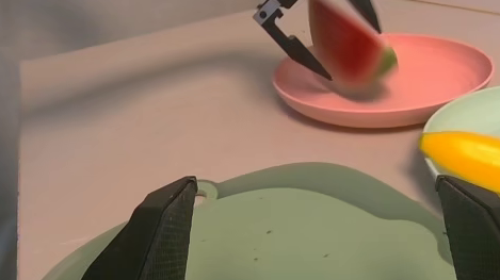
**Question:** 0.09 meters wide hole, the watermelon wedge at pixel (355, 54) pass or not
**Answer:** Yes

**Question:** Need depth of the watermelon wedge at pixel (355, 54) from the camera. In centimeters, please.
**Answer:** 34.5

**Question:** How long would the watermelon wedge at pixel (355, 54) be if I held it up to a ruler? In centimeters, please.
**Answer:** 8.6

